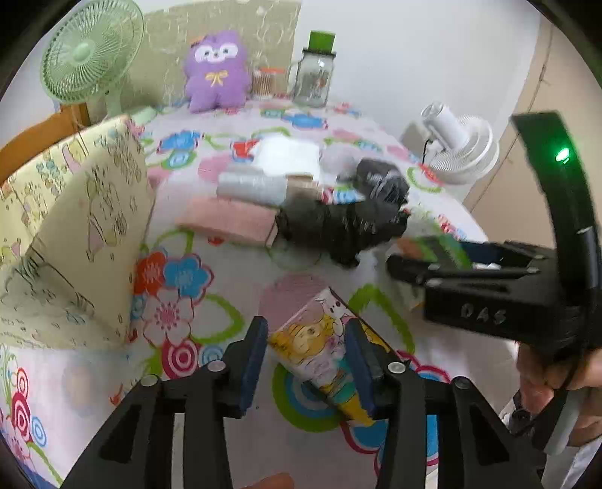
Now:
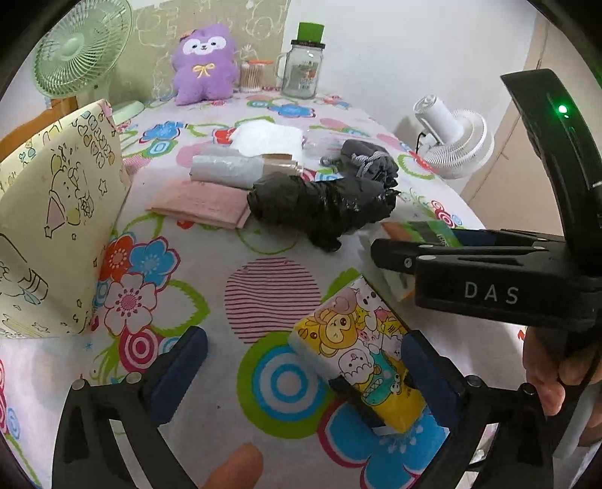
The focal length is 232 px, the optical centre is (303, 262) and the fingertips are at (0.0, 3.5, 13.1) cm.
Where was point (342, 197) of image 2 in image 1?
[361, 220]
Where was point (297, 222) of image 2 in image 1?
[321, 242]
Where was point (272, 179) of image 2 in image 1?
[299, 204]
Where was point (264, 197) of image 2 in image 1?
[293, 222]
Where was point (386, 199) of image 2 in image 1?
[400, 221]
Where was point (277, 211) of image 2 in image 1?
[306, 235]
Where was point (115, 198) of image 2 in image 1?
[143, 214]
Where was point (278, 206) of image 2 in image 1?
[307, 230]
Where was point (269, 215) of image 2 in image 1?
[298, 238]
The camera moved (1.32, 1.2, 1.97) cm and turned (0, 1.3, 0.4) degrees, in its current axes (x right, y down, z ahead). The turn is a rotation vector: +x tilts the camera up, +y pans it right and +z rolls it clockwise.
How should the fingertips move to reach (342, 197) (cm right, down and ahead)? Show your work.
Match in image 1: (361, 220)
Lens distortion: small
Corrected for the turn = (361, 220) rotated by (0, -1.3, -0.4) degrees = (355, 220)
Parallax in y = 220 - 197 = 23 px
Pixels from centre = 220 - 262 = -42 px
Depth = (focal length * move down - pixels from centre * move ahead) / parallax = (232 * 1.2 - (-42) * 1.97) / 23 = (278.4 - (-82.74)) / 23 = 361.14 / 23 = 15.7 cm
Right of the camera: about 2.8 cm
Down from the camera: about -4.6 cm
Offset = (right, down, depth) - fingertips = (2.8, -4.6, 15.7) - (0.0, 3.5, 13.1) = (2.8, -8.1, 2.6) cm
If I closed now, would that point be between the fingertips? no
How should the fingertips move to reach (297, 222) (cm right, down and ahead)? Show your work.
Match in image 1: (321, 242)
Lens distortion: small
Corrected for the turn = (321, 242) rotated by (0, -1.3, -0.4) degrees = (316, 242)
Parallax in y = 242 - 222 = 20 px
Pixels from centre = 242 - 262 = -20 px
Depth = (focal length * move down - pixels from centre * move ahead) / parallax = (232 * 1.2 - (-20) * 1.97) / 20 = (278.4 - (-39.4)) / 20 = 317.8 / 20 = 15.9 cm
Right of the camera = (x - centre x) * depth / focal length = (297 - 303) * 15.9 / 232 = -0.4 cm
Down from the camera = (y - centre y) * depth / focal length = (222 - 262) * 15.9 / 232 = -2.7 cm
Offset = (right, down, depth) - fingertips = (-0.4, -2.7, 15.9) - (0.0, 3.5, 13.1) = (-0.4, -6.2, 2.8) cm
If I closed now, would that point be between the fingertips? no
